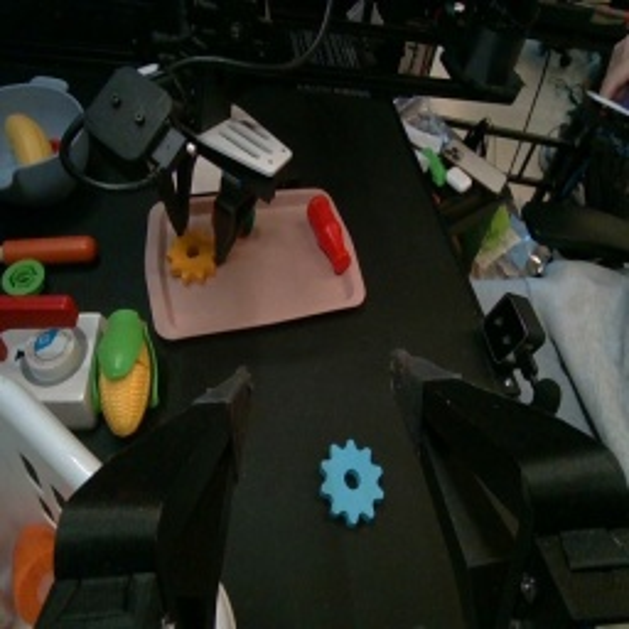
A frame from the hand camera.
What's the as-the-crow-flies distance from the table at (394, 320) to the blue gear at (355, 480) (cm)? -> Close to 15.3 cm.
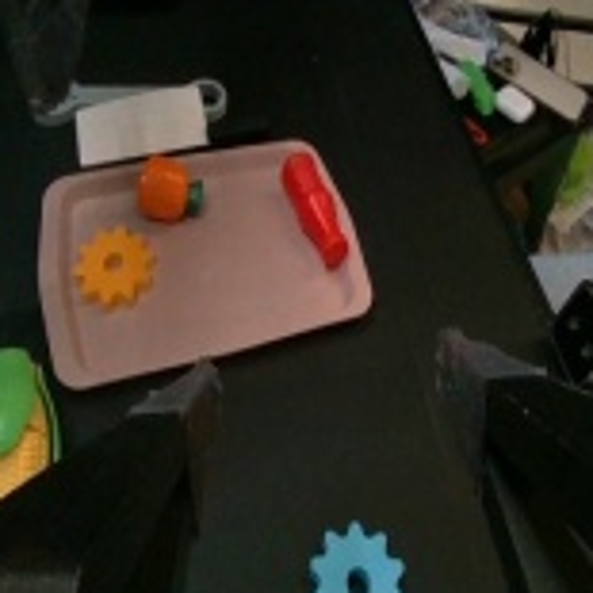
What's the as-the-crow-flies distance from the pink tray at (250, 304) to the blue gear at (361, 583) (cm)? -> Close to 16.8 cm.
